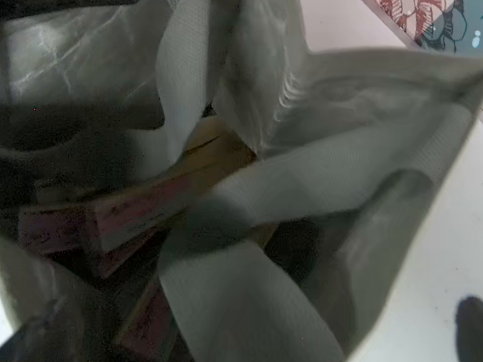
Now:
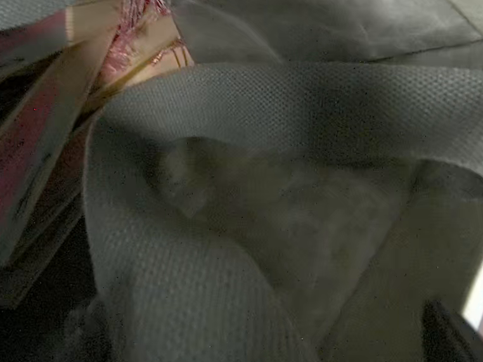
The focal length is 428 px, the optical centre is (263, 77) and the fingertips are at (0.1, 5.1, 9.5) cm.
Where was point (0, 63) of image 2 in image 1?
[151, 217]
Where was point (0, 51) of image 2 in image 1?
[151, 209]
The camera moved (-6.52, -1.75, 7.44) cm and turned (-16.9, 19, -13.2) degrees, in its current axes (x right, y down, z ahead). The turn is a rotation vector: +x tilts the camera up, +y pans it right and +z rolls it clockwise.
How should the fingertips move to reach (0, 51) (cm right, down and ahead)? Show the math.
Same point in image 1: (151, 209)
Lens distortion: small
Without the rotation = (151, 209) rotated by (16.9, -19, 13.2) degrees = (-30, 39)
Shift in x = -30 − 0 = -30 px
Pixels from centre = -30 − 263 = -293 px
Depth = (focal length × move right − pixels from centre × move ahead) ÷ shift = (428 × (-6.52) − (-293) × 7.44) ÷ (-30) = (-2790.56 − (-2179.92)) ÷ (-30) = -610.64 ÷ (-30) = 20.4 cm
Right of the camera = (x − centre x) × depth ÷ focal length = (0 − 263) × 20.4 ÷ 428 = -12.5 cm
Down from the camera = (y − centre y) × depth ÷ focal length = (51 − 77) × 20.4 ÷ 428 = -1.2 cm
From the fingertips = (right, down, depth) − fingertips = (-12.5, -1.2, 20.4) − (0.1, 5.1, 9.5) = (-12.6, -6.3, 10.9) cm
If I closed now, would that point be between the fingertips? no
